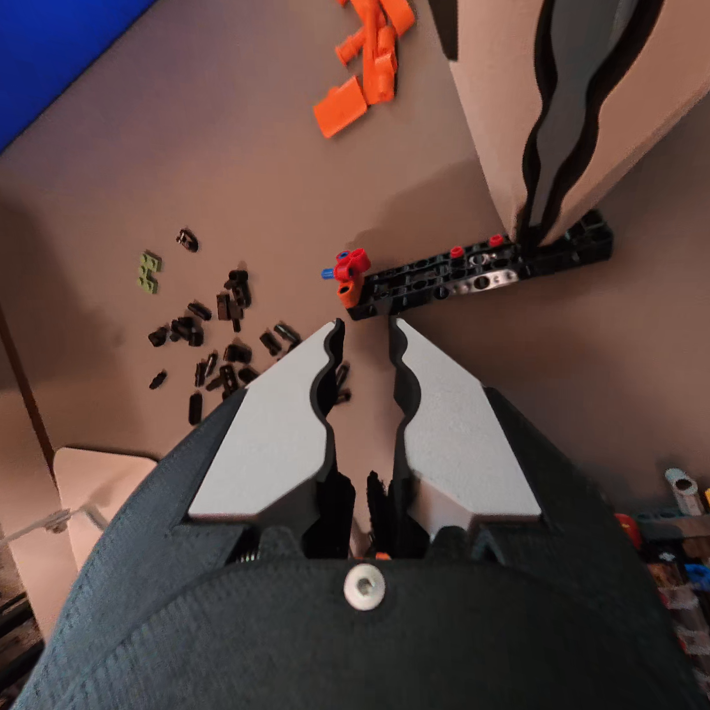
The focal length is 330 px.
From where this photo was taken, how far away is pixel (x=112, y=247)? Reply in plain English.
Relative to the camera, pixel (x=112, y=247) sits at a depth of 246 millimeters.
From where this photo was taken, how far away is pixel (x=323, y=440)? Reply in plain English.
Relative to the camera, pixel (x=323, y=440) sits at a depth of 78 millimeters.
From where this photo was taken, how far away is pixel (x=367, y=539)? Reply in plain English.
Relative to the camera, pixel (x=367, y=539) sits at a depth of 196 millimeters.
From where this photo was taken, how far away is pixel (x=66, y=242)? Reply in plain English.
Relative to the camera, pixel (x=66, y=242) sits at a depth of 268 millimeters.
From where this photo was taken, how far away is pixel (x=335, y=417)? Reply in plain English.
Relative to the camera, pixel (x=335, y=417) sits at a depth of 192 millimeters.
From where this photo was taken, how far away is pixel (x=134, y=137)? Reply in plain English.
Relative to the camera, pixel (x=134, y=137) sits at a depth of 220 millimeters.
